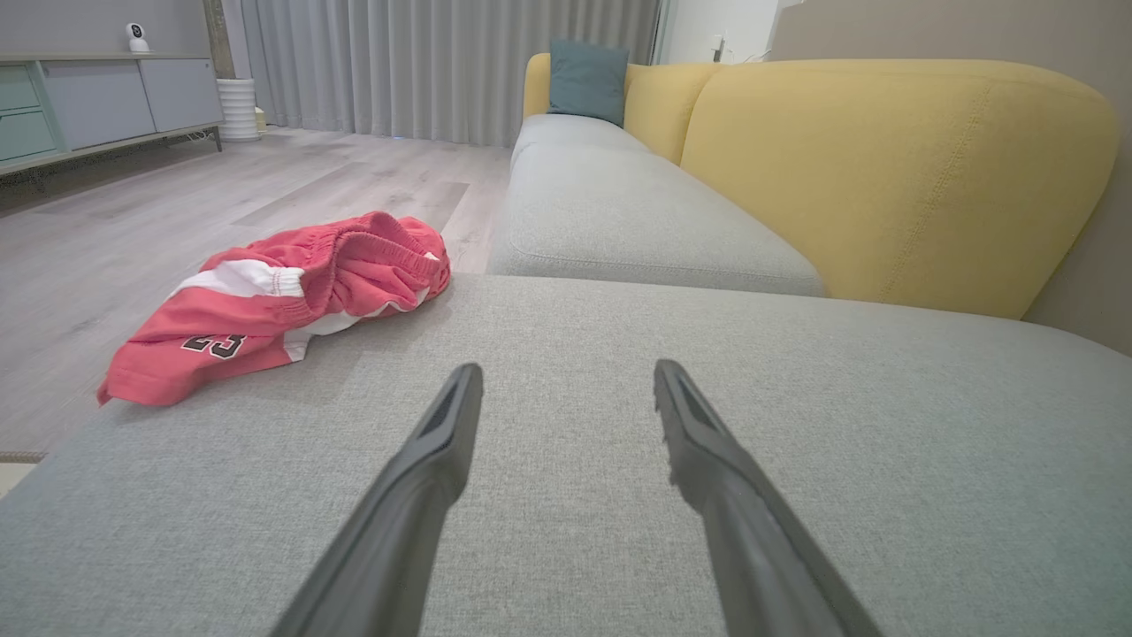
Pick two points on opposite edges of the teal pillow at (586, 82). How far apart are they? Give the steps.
True size ≈ 42.8 cm
Opposite edges: (551, 80), (624, 86)
Size in the image = √((624 − 551)² + (86 − 80)²) = 73 px
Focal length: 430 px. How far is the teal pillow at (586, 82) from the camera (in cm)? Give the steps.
Distance from the camera = focal length × true size ÷ size in the image = 430 × 42.8 ÷ 73 = 252.1 cm
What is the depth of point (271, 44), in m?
3.068
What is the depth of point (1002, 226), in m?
0.593
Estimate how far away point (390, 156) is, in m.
2.785
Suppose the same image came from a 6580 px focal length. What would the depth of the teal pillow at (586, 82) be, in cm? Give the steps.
Distance from the camera = focal length × true size ÷ size in the image = 6580 × 42.8 ÷ 73 = 3857.9 cm
